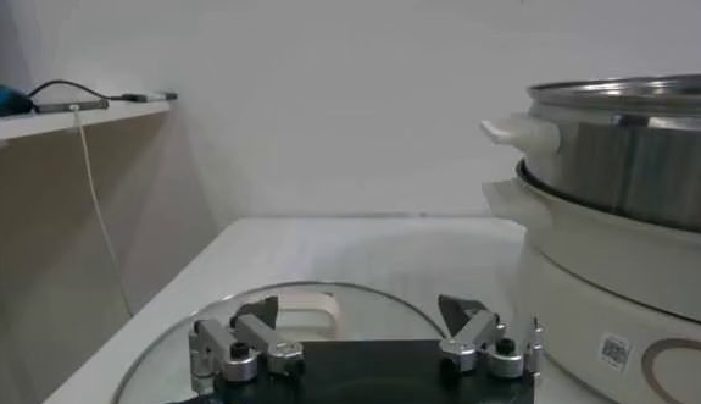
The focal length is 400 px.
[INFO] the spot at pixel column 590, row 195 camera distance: 0.274m
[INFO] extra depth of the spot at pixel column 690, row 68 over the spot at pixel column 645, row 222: 0.336m
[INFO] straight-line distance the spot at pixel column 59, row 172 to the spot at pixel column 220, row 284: 0.510m
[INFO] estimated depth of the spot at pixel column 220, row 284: 0.499m
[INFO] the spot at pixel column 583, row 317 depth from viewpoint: 0.290m
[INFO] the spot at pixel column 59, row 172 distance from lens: 0.761m
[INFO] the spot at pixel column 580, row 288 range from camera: 0.291m
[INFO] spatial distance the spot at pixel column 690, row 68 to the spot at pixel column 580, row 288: 0.490m
